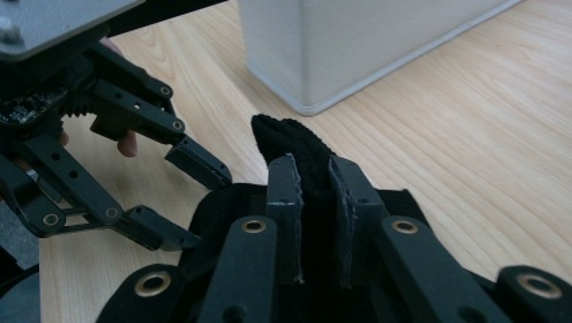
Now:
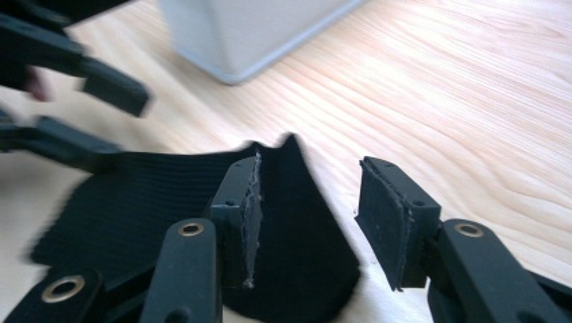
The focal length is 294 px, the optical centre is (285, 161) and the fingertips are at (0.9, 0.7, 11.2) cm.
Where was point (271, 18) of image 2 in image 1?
[357, 57]
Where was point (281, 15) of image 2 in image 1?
[366, 55]
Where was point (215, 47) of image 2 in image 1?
[298, 80]
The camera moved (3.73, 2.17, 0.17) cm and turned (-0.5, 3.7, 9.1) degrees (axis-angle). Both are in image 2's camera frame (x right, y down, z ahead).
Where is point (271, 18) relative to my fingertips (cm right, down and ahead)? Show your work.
Same point in image 1: (357, 57)
Lens distortion: small
Without the rotation = (357, 57) rotated by (0.5, -3.7, -9.1) degrees = (320, 47)
Shift in x = 320 - 271 = 49 px
Pixels from centre = 320 - 285 = 35 px
Depth = (focal length * move right - pixels from centre * move ahead) / shift = (294 * 3.73 - 35 * 0.17) / 49 = (1096.62 - 5.95) / 49 = 1090.67 / 49 = 22.3 cm
Right of the camera = (x - centre x) * depth / focal length = (271 - 285) * 22.3 / 294 = -1.1 cm
Down from the camera = (y - centre y) * depth / focal length = (18 - 161) * 22.3 / 294 = -10.8 cm
Offset = (right, down, depth) - fingertips = (-1.1, -10.8, 22.3) - (0.9, 0.7, 11.2) = (-2.0, -11.5, 11.1) cm
Between the fingers? no
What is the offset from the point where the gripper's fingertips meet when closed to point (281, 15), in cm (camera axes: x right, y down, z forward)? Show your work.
Same point in image 1: (366, 55)
Lens distortion: small
Without the rotation = (366, 55) rotated by (0.5, -3.7, -9.1) degrees = (329, 44)
Shift in x = 329 - 281 = 48 px
Pixels from centre = 329 - 285 = 44 px
Depth = (focal length * move right - pixels from centre * move ahead) / shift = (294 * 3.73 - 44 * 0.17) / 48 = (1096.62 - 7.48) / 48 = 1089.14 / 48 = 22.7 cm
Right of the camera = (x - centre x) * depth / focal length = (281 - 285) * 22.7 / 294 = -0.3 cm
Down from the camera = (y - centre y) * depth / focal length = (15 - 161) * 22.7 / 294 = -11.3 cm
Offset = (right, down, depth) - fingertips = (-0.3, -11.3, 22.7) - (0.9, 0.7, 11.2) = (-1.2, -12.0, 11.5) cm
Between the fingers? no
